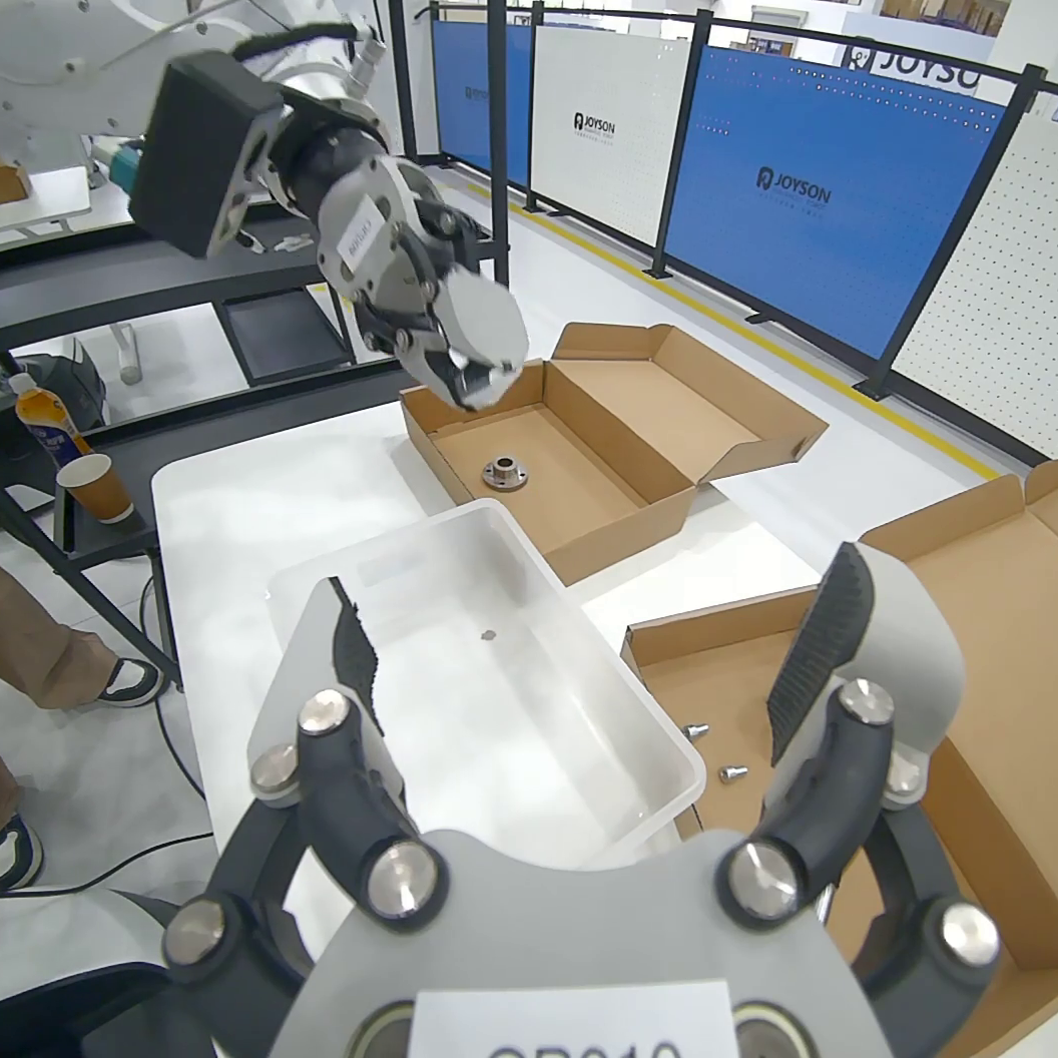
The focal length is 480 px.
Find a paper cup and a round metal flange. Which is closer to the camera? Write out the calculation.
Paper cup: pixel (92, 479), depth ≈ 68.1 cm
Round metal flange: pixel (506, 475), depth ≈ 56.5 cm
Depths: 56.5 < 68.1
Closer to the camera: round metal flange
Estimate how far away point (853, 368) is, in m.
2.106
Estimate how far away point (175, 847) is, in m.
0.759
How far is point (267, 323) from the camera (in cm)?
182.2
